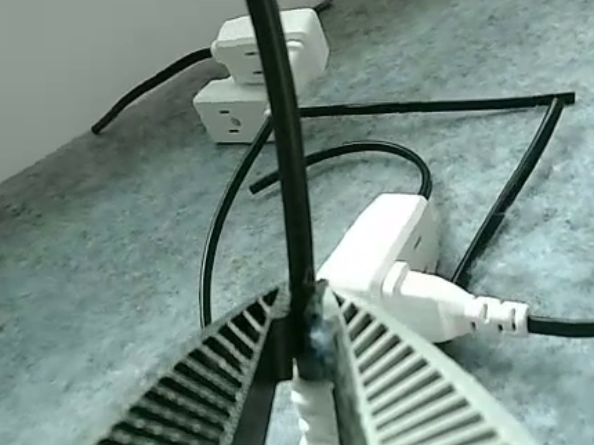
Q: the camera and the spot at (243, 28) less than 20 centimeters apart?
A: No.
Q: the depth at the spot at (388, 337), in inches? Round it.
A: It's about 4 inches away.
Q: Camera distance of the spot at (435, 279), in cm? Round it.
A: It's roughly 18 centimeters from the lens.
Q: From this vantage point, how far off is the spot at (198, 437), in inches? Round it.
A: Maybe 3 inches.
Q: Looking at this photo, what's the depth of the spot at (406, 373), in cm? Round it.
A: Its depth is about 10 centimeters.
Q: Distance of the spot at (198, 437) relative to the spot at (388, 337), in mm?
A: About 35 millimeters, straight-line.
